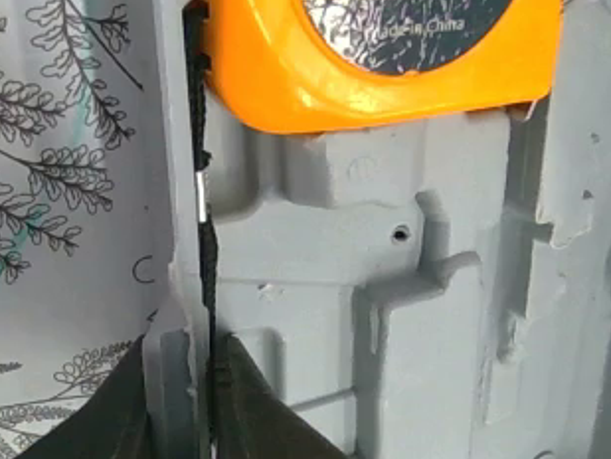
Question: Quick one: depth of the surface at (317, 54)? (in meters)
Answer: 0.11 meters

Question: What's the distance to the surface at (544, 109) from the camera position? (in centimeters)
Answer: 15 centimeters

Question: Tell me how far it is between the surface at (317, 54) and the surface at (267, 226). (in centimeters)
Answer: 4 centimeters

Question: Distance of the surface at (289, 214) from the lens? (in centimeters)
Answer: 14 centimeters

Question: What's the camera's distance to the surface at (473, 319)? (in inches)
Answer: 6 inches

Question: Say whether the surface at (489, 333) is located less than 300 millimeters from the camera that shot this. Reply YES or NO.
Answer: YES

